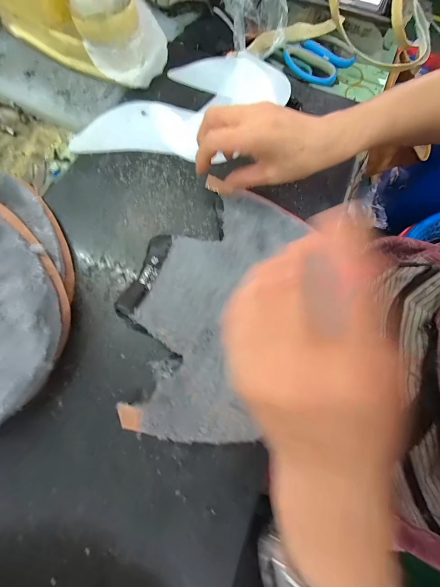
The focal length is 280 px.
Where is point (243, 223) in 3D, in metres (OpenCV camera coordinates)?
(0.025, -0.076, 0.277)

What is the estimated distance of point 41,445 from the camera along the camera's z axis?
0.821 ft

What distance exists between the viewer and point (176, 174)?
306 millimetres

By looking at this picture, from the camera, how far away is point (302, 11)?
1.146ft

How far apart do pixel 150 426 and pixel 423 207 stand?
1.033 metres

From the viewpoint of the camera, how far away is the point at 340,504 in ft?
0.433

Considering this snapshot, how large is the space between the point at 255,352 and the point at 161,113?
1.091 ft

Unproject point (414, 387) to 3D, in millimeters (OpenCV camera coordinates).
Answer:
(189, 86, 271)

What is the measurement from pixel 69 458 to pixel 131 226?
206mm

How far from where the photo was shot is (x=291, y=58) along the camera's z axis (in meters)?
0.351

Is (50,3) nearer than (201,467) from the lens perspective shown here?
No

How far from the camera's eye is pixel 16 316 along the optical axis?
0.230 meters

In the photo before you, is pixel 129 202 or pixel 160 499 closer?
pixel 160 499

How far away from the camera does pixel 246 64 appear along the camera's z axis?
1.109 feet

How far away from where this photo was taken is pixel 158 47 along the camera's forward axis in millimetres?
316

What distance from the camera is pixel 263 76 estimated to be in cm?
33.6

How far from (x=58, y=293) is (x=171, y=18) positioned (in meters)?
0.431

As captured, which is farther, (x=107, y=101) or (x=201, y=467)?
(x=107, y=101)

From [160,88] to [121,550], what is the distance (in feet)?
1.498

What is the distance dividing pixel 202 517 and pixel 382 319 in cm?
25.2

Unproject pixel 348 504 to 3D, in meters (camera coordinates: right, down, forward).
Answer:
(0.056, 0.088, 0.131)
